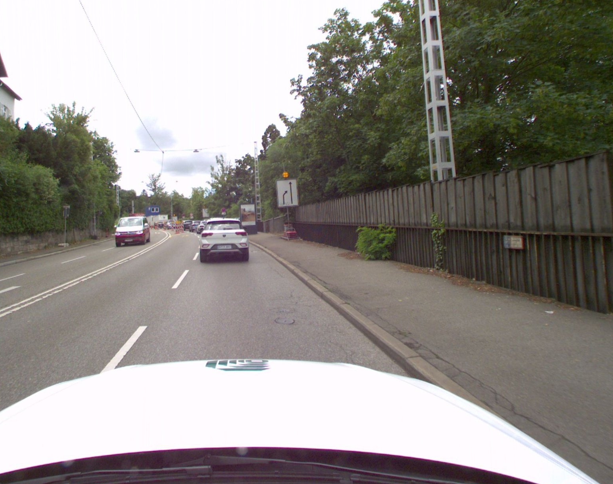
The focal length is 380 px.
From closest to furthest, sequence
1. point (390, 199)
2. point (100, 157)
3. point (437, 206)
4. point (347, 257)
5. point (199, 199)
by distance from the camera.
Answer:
point (437, 206)
point (390, 199)
point (347, 257)
point (100, 157)
point (199, 199)

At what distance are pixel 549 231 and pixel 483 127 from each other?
485 centimetres

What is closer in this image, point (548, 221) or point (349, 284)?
point (548, 221)

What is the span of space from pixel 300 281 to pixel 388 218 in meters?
3.64

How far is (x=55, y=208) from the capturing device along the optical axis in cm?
2348

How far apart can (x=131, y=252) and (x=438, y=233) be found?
14.0m

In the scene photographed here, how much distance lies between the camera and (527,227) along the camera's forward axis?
659 centimetres

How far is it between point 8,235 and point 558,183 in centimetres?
2241

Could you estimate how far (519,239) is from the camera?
264 inches

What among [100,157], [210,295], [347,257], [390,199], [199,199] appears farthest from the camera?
[199,199]

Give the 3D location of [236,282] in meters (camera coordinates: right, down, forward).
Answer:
(-1.70, 0.93, 8.95)

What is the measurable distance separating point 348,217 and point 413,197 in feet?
15.9

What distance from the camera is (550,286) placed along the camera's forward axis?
625cm

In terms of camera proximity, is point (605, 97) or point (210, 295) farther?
point (605, 97)

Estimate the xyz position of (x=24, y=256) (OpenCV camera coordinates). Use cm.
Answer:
(-1444, 79, 1736)

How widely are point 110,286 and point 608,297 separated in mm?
8555

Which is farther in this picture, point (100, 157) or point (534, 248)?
point (100, 157)

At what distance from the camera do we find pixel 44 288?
800 cm

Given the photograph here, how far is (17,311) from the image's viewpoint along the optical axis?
5.89 meters

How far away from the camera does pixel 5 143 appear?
1536cm

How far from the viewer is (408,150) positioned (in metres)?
11.9

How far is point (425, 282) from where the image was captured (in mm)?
7542

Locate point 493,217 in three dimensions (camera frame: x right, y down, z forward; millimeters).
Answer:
(3075, -451, 7290)
